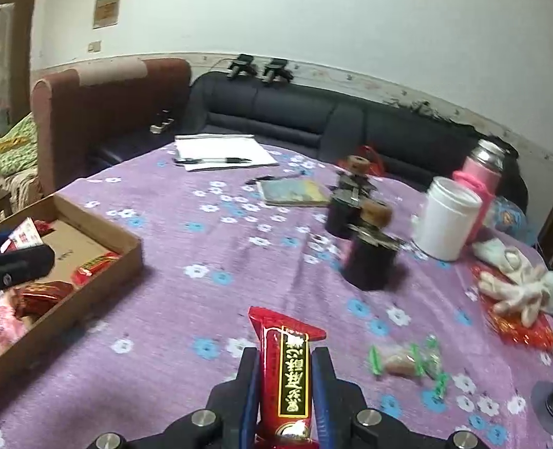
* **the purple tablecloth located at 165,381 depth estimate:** 0.7 ft
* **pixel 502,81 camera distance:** 4.0 ft
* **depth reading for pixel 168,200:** 1.5 ft
